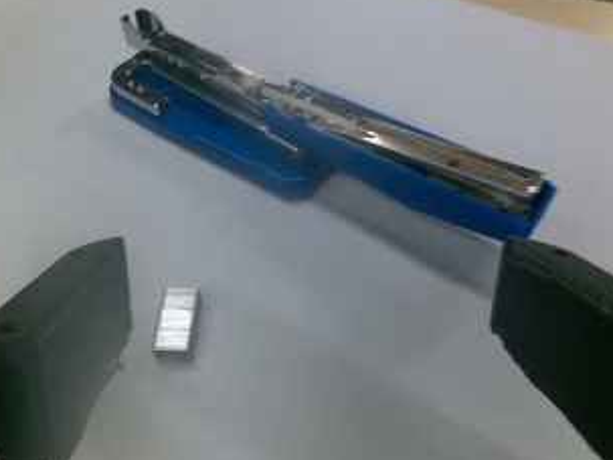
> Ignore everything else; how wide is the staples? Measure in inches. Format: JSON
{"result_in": 0.6}
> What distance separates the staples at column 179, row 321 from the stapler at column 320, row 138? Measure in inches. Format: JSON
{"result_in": 3.5}
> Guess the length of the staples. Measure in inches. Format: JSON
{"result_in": 1.0}
